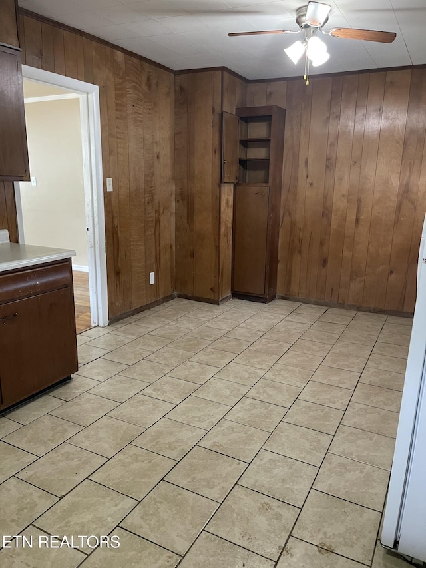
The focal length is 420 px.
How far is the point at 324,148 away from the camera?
4.39m

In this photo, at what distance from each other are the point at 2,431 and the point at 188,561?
4.25ft

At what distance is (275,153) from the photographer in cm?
447

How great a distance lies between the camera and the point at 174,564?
1476 mm

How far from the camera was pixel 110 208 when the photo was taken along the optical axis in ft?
12.1

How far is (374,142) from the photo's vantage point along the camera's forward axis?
13.7ft

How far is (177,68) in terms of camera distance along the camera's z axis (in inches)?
165

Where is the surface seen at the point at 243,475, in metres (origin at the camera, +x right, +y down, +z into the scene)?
(0.14, 0.89, 1.94)

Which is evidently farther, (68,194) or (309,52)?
(68,194)

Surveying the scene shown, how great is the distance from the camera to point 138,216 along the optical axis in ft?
13.3

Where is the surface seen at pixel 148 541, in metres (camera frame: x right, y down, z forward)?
(-0.24, 0.96, 1.57)

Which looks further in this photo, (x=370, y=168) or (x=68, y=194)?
(x=68, y=194)

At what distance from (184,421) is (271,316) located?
2.11 metres

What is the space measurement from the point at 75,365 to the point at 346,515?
1859mm

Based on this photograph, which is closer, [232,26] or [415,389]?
[415,389]

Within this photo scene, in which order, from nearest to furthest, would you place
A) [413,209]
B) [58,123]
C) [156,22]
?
1. [156,22]
2. [413,209]
3. [58,123]

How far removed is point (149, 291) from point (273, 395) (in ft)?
6.86

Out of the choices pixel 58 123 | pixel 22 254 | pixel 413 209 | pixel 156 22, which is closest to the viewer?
pixel 22 254

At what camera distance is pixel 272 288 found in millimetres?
4828

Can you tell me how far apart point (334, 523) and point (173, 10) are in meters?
3.00

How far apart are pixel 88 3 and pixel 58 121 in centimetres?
327

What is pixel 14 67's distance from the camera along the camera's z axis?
2469 mm

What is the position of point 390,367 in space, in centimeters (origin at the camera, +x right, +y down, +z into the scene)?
(132, 62, 311)
